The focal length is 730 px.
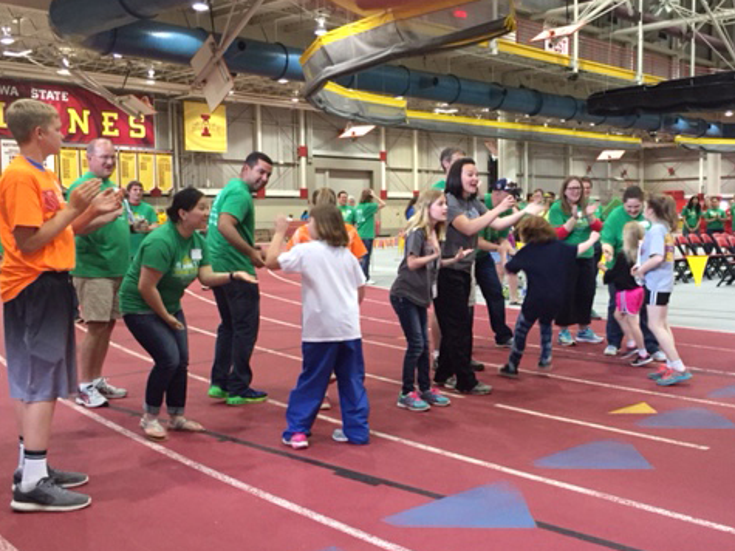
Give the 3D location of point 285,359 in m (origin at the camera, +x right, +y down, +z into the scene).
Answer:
(-0.82, 0.84, 7.38)

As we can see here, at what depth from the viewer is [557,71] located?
25263 mm

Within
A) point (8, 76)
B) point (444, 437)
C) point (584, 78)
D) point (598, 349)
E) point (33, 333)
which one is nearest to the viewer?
point (33, 333)

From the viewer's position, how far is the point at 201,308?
1162cm

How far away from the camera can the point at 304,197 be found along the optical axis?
2828cm

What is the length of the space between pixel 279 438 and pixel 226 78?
789 centimetres

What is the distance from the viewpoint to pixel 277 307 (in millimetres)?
11586

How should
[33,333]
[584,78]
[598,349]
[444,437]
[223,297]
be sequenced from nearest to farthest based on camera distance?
[33,333]
[444,437]
[223,297]
[598,349]
[584,78]

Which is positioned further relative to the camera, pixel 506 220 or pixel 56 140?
pixel 506 220

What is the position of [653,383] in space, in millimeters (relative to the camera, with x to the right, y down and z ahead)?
(2440, 917, 6110)

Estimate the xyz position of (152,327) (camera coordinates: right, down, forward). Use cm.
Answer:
(-130, 31, 452)

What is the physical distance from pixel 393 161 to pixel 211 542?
96.8ft

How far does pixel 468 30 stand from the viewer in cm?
767

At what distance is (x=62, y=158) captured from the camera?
22381 mm

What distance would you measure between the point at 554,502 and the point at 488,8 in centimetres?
555

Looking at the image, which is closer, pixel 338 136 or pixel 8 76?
pixel 8 76

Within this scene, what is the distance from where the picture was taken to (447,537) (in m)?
3.15

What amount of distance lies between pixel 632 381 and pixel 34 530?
15.5 ft

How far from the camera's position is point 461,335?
18.7 feet

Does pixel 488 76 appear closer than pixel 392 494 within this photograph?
No

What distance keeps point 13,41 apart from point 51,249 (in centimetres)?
1573

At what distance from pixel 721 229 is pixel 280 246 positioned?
15.8m

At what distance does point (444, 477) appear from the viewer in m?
3.95
